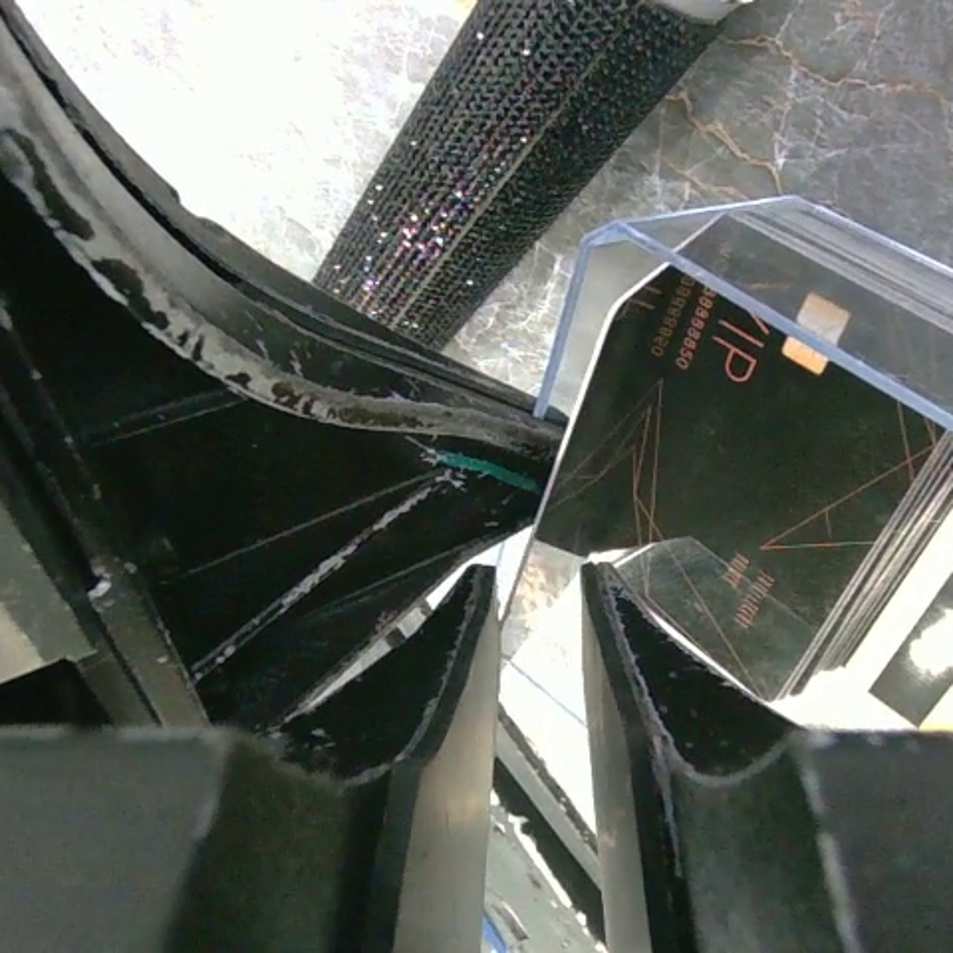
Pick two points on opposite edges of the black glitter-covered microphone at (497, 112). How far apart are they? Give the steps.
Actual size ≈ 3.7 cm
Endpoints: (441, 63), (583, 188)
Apparent size = sqrt((583 - 441)^2 + (188 - 63)^2) = 189 px
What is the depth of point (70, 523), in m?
0.081
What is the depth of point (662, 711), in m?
0.082
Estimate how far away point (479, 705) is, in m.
0.091
